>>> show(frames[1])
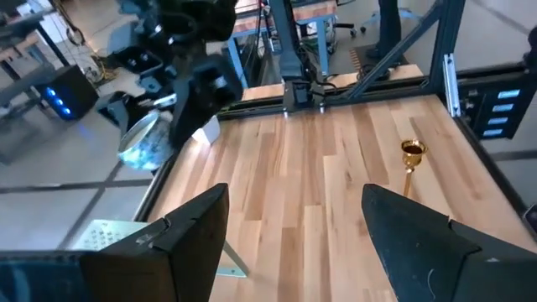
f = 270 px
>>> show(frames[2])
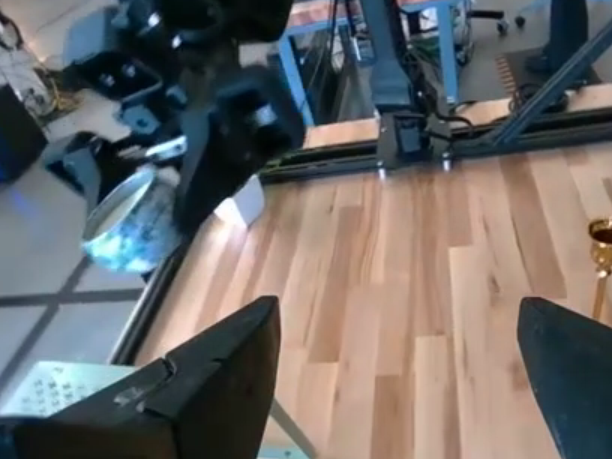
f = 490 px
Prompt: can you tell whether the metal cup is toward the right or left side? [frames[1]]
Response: left

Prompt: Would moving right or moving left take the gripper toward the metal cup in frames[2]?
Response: left

